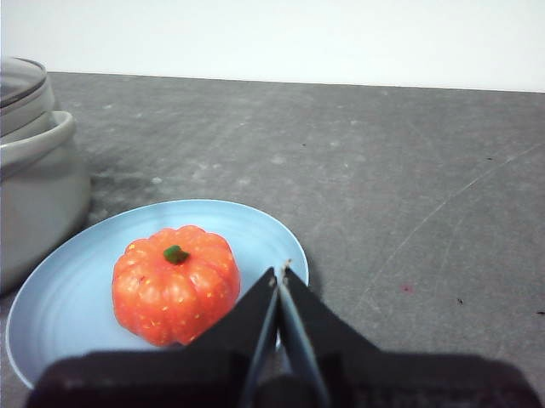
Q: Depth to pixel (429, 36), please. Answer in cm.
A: 65.4
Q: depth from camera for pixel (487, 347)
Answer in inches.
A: 9.7
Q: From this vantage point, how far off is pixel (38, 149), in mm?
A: 245
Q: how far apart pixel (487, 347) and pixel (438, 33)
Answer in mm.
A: 567
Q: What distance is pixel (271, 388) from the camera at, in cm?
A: 8.7
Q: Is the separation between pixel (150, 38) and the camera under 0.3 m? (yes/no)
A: No.
